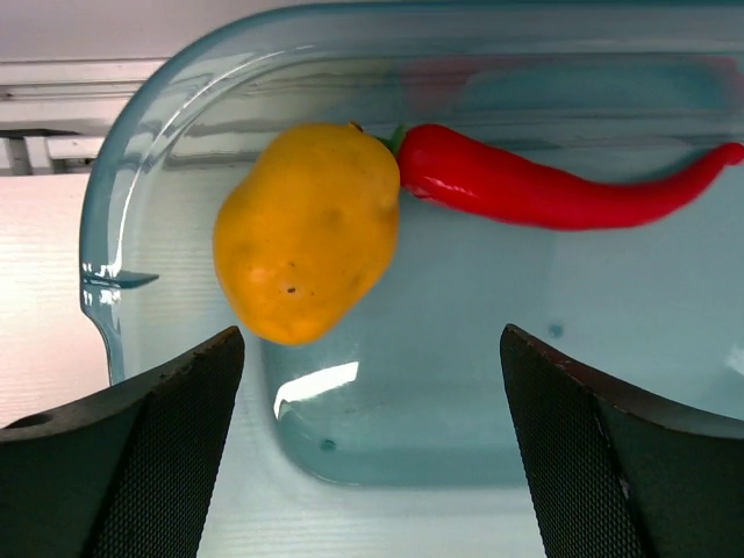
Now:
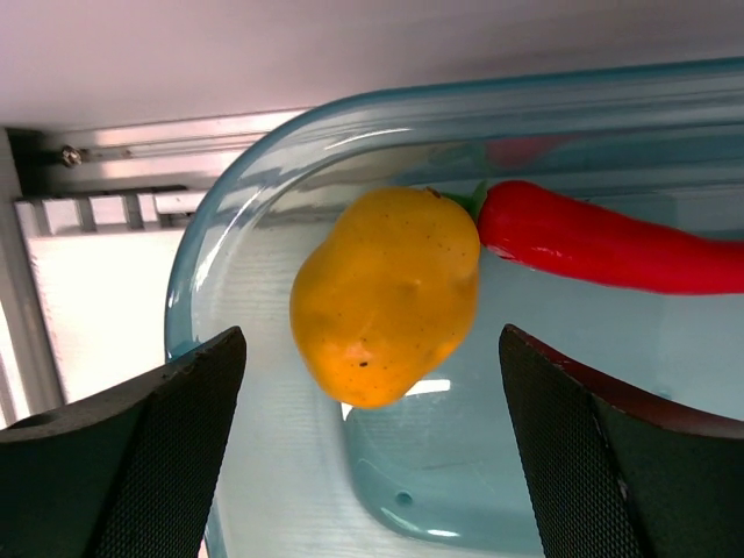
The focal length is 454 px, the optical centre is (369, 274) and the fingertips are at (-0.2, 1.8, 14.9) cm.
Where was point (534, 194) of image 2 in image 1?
[448, 137]
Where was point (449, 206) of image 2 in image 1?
[371, 139]
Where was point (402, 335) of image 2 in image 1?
[329, 260]
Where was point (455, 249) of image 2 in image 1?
[378, 177]
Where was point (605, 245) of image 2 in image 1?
[507, 182]
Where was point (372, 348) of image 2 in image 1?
[300, 273]
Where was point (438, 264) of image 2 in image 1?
[363, 190]
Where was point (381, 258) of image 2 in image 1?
[309, 183]
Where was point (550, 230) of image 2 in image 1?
[463, 171]
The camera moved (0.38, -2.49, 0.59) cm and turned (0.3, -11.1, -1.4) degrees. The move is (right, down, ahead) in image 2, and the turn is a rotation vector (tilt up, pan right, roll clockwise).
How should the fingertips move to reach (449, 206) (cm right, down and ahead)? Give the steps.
In image 1: (371, 139)
Lens distortion: small
Without the rotation = (371, 139) rotated by (-0.3, 11.1, 1.4) degrees = (463, 140)
Parallax in y = 140 − 206 = -66 px
Pixels from centre = 140 − 274 = -134 px
Depth = (focal length × move down − pixels from centre × move ahead) / parallax = (454 × (-2.49) − (-134) × 0.59) / (-66) = (-1130.46 − (-79.06)) / (-66) = -1051.4 / (-66) = 15.9 cm
Right of the camera = (x − centre x) × depth / focal length = (449 − 369) × 15.9 / 454 = 2.8 cm
Down from the camera = (y − centre y) × depth / focal length = (206 − 274) × 15.9 / 454 = -2.4 cm
From the fingertips = (right, down, depth) − fingertips = (2.8, -2.4, 15.9) − (-0.2, 1.8, 14.9) = (3.0, -4.2, 1.0) cm
Would the fingertips close on that exact spot? no
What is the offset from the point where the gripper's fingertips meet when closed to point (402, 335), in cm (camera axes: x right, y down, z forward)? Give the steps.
In image 1: (329, 260)
Lens distortion: small
Without the rotation = (329, 260) rotated by (-0.3, 11.1, 1.4) degrees = (418, 262)
Parallax in y = 262 − 335 = -73 px
Pixels from centre = 262 − 274 = -12 px
Depth = (focal length × move down − pixels from centre × move ahead) / parallax = (454 × (-2.49) − (-12) × 0.59) / (-73) = (-1130.46 − (-7.08)) / (-73) = -1123.38 / (-73) = 15.4 cm
Right of the camera = (x − centre x) × depth / focal length = (402 − 369) × 15.4 / 454 = 1.1 cm
Down from the camera = (y − centre y) × depth / focal length = (335 − 274) × 15.4 / 454 = 2.1 cm
From the fingertips = (right, down, depth) − fingertips = (1.1, 2.1, 15.4) − (-0.2, 1.8, 14.9) = (1.3, 0.3, 0.5) cm
Would the fingertips close on that exact spot? yes
